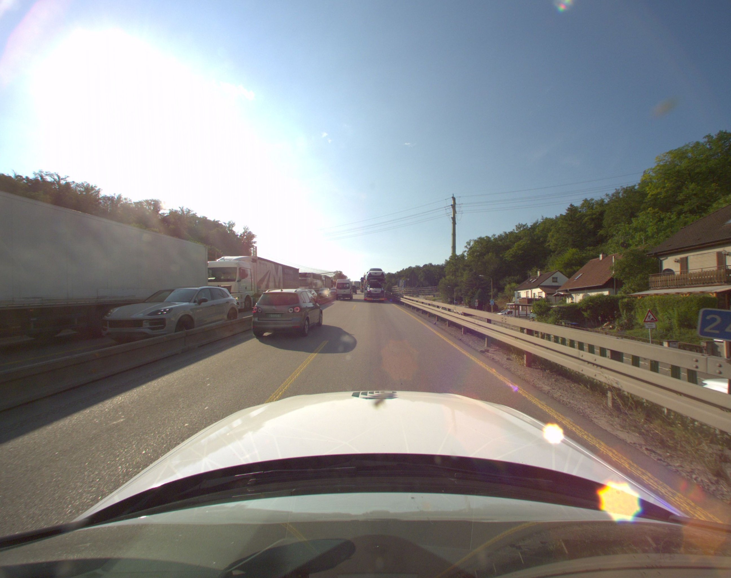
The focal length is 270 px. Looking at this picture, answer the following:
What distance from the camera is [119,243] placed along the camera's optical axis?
9755 millimetres

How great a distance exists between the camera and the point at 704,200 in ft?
162

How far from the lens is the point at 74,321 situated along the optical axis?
878 cm

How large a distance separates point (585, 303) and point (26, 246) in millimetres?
35887

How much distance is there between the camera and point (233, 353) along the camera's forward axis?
6643 mm

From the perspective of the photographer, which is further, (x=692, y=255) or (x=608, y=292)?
(x=608, y=292)

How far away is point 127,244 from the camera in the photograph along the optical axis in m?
10.1

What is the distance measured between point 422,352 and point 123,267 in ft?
35.7

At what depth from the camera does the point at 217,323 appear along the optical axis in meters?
10.2

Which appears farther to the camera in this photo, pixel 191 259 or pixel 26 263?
pixel 191 259

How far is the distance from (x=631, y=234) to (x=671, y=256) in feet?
76.4

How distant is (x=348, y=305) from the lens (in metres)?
25.1

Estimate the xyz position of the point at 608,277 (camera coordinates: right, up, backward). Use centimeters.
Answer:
(2683, 109, -3086)

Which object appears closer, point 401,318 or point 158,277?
point 158,277

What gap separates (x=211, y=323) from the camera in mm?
9908

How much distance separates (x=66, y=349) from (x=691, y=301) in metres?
29.9

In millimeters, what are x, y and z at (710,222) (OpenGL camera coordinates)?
(26815, 5017, -21552)

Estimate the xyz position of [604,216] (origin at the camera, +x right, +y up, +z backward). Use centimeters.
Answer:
(6067, 1808, -7090)

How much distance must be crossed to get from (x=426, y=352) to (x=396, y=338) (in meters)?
1.82

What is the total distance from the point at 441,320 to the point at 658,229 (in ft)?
141

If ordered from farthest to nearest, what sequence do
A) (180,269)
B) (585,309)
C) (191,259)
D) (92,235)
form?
(585,309)
(191,259)
(180,269)
(92,235)

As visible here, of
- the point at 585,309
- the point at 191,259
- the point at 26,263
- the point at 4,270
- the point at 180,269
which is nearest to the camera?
the point at 4,270

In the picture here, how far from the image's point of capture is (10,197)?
6.83 metres
